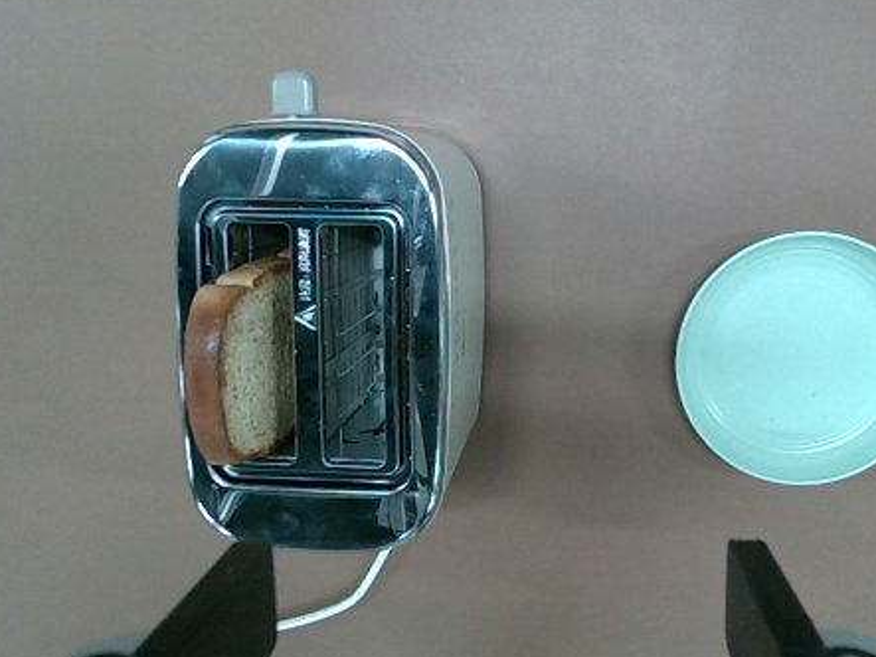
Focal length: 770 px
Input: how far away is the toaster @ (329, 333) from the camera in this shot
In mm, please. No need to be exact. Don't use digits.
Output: Four hundred forty millimetres.
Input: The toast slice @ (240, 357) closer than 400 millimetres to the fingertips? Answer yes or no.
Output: Yes.
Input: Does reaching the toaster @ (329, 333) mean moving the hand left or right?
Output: Left.
